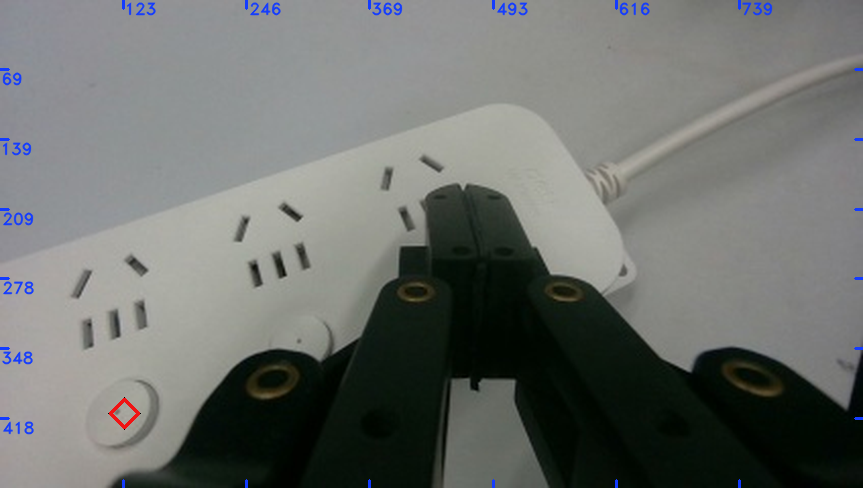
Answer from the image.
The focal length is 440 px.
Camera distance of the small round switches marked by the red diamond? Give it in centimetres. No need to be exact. 10 cm
